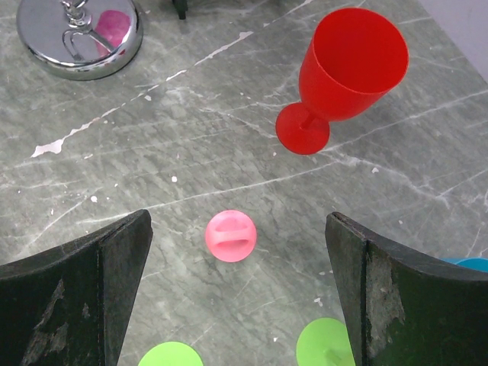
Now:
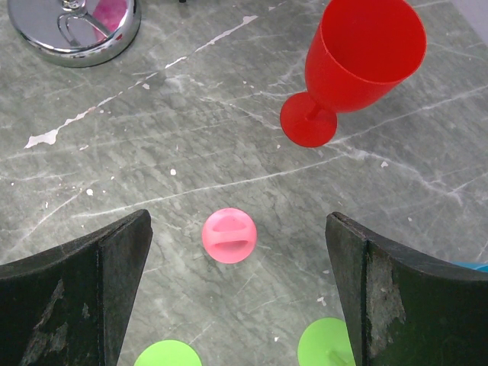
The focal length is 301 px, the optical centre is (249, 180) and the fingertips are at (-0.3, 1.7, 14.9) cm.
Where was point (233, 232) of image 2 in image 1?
[235, 231]
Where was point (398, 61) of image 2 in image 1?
[384, 73]
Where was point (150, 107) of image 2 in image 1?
[152, 118]
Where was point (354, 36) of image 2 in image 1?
[343, 50]
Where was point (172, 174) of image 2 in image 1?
[173, 181]
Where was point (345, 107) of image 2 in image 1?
[337, 116]
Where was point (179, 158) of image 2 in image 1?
[180, 165]
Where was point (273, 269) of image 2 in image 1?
[271, 271]
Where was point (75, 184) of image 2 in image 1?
[79, 191]
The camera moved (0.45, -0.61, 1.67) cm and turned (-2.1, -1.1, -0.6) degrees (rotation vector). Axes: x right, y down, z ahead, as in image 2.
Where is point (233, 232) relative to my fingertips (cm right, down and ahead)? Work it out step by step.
In image 1: (235, 231)
Lens distortion: small
Corrected for the turn = (235, 231) rotated by (2.1, 1.1, 0.6) degrees = (240, 220)
Parallax in y = 220 - 232 = -12 px
Pixels from centre = 220 - 180 = 40 px
Depth = (focal length × move down - pixels from centre × move ahead) / parallax = (301 × (-0.61) - 40 × 1.67) / (-12) = (-183.61 - 66.8) / (-12) = -250.41 / (-12) = 20.9 cm
Right of the camera = (x - centre x) × depth / focal length = (233 - 249) × 20.9 / 301 = -1.1 cm
Down from the camera = (y - centre y) × depth / focal length = (232 - 180) × 20.9 / 301 = 3.6 cm
From the fingertips = (right, down, depth) - fingertips = (-1.1, 3.6, 20.9) - (-0.3, 1.7, 14.9) = (-0.8, 1.9, 6.0) cm
Between the fingers? no
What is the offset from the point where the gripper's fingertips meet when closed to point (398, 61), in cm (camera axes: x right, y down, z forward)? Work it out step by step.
In image 1: (384, 73)
Lens distortion: small
Corrected for the turn = (384, 73) rotated by (2.1, 1.1, 0.6) degrees = (394, 61)
Parallax in x = 394 - 398 = -4 px, too small to triangulate
Estimated depth ≈ 25.0 cm
Right of the camera ≈ 12.5 cm
Down from the camera ≈ -10.0 cm
From the fingertips = (right, down, depth) - fingertips = (12.5, -10.0, 25.0) - (-0.3, 1.7, 14.9) = (12.8, -11.7, 10.1) cm
Between the fingers? no
